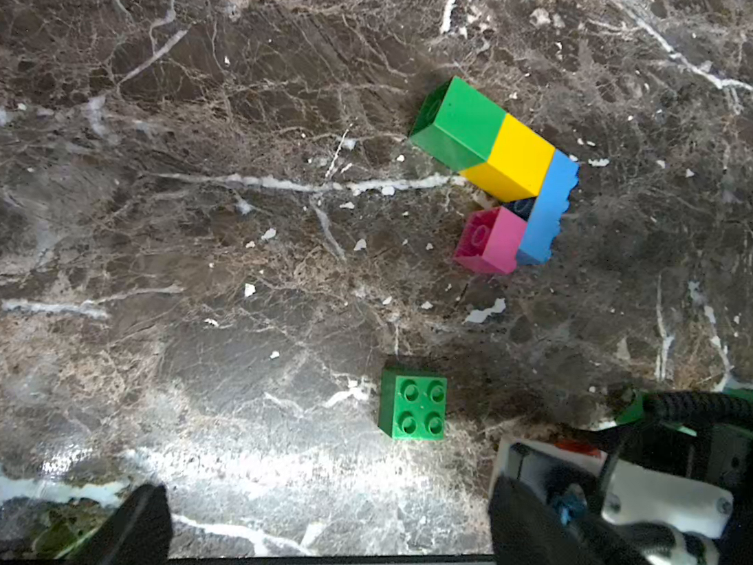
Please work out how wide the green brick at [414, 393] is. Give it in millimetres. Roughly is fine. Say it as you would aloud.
Thirty-six millimetres.
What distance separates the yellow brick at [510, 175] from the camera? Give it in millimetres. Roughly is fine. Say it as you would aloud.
Two hundred sixty-seven millimetres.
